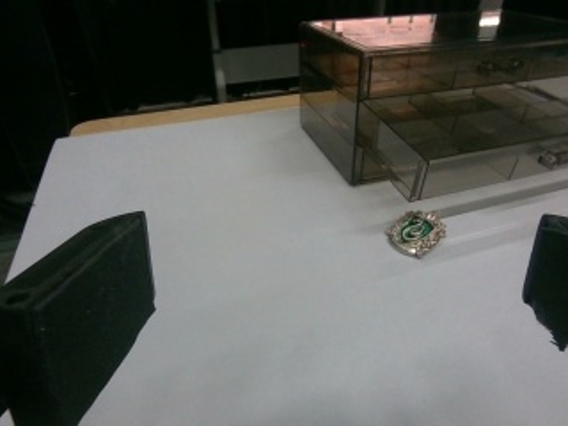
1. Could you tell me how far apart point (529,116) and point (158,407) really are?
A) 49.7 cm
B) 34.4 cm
B)
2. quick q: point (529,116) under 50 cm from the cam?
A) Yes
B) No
A)
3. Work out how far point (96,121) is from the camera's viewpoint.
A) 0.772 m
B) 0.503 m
B)
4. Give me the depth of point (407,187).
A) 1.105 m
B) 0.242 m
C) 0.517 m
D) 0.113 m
B)
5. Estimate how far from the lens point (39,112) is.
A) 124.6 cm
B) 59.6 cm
A)
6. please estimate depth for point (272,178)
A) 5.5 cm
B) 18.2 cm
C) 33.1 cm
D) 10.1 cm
C)
